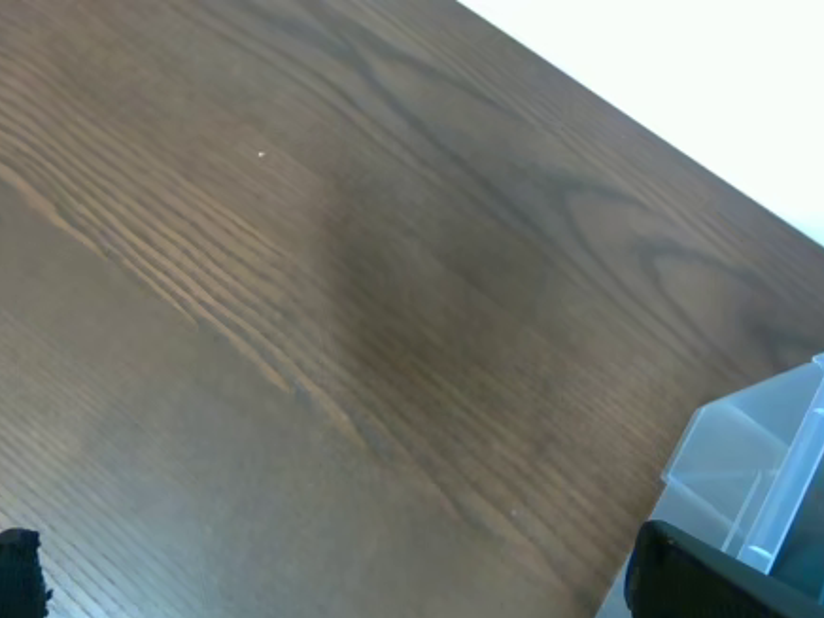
The side offset from the fingertips to the container at (796,469) works out to 8.9 in to the right.
To be level with the container at (796,469), the gripper must still advance 6.4 in.
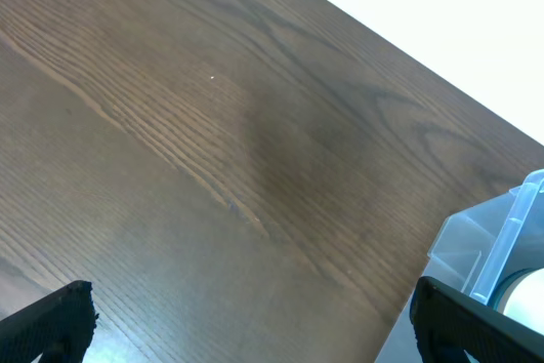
The side offset from the fingertips to the container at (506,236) works out to 9.0 in to the right.
To be level with the container, the gripper must still advance 6.6 in.
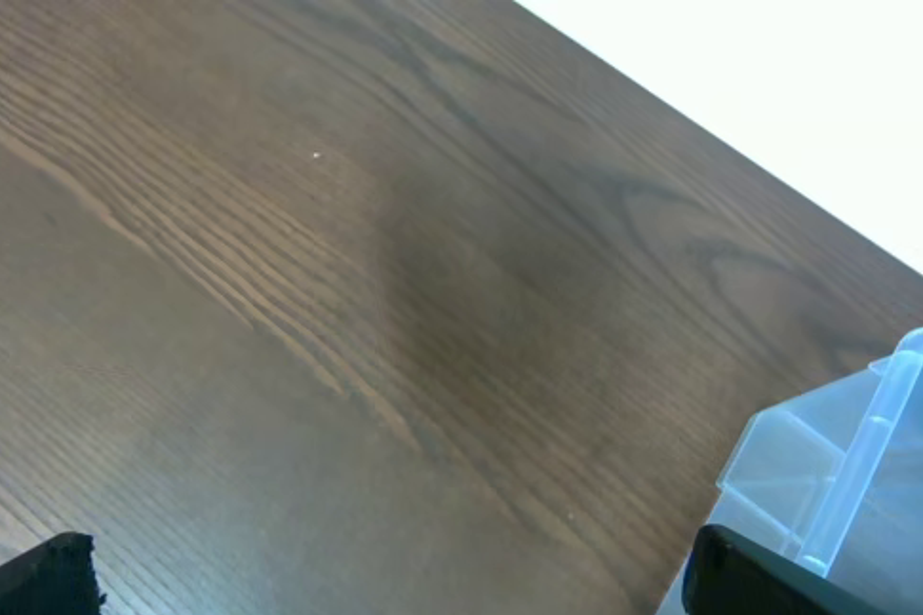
The side offset from the fingertips to the container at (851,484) works out to 8.6 in to the right.
To be level with the container, the gripper must still advance 6.1 in.
